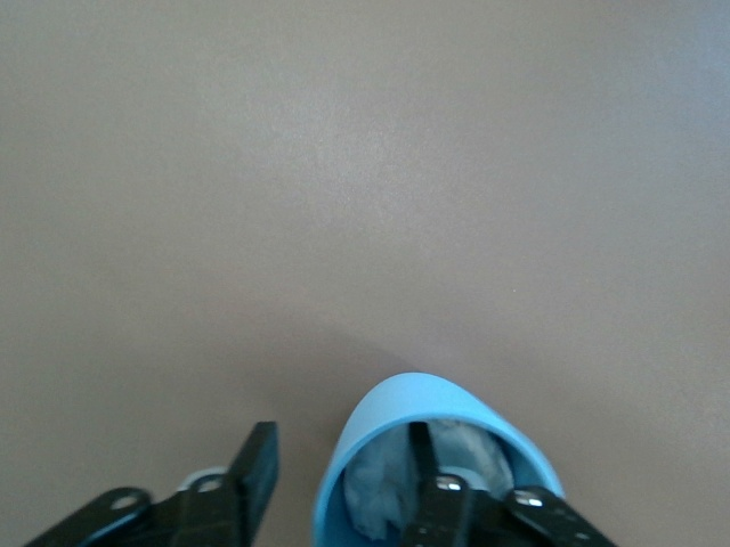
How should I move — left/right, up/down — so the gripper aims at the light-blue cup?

1.1 inches right and 0.6 inches up.

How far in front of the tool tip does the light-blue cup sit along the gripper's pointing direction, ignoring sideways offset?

About 0.4 inches.

